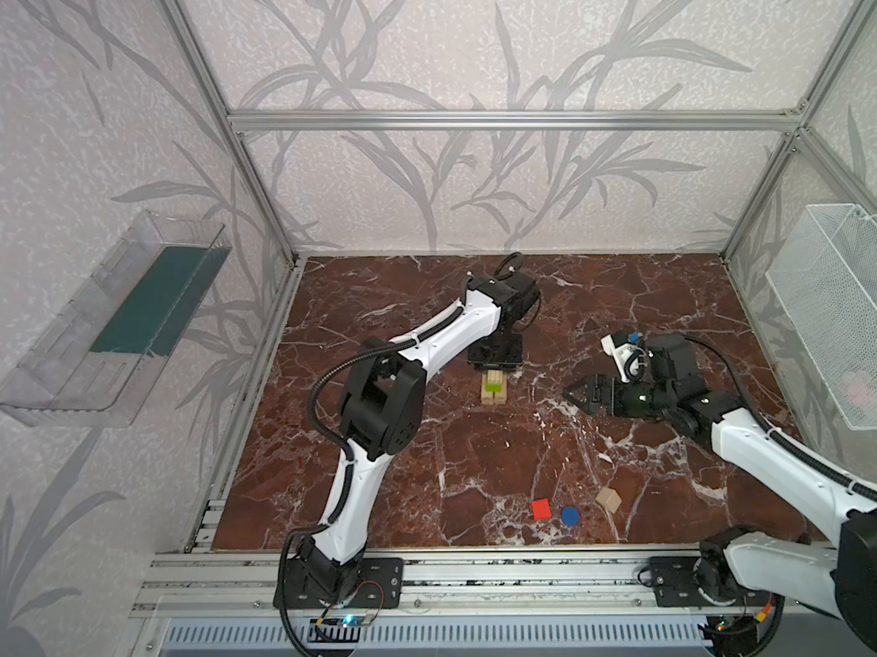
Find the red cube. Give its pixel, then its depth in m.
(540, 508), 0.826 m
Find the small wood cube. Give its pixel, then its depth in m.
(610, 499), 0.826 m
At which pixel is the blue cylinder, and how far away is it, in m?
(570, 515), 0.824 m
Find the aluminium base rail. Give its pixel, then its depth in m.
(509, 579), 0.765 m
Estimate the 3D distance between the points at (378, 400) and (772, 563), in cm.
52.7
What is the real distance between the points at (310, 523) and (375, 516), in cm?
11.5
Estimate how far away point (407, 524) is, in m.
0.814
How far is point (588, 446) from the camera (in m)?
0.906
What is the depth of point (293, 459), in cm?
88.9
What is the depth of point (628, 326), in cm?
109.6
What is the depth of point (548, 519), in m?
0.821
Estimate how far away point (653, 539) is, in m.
0.802
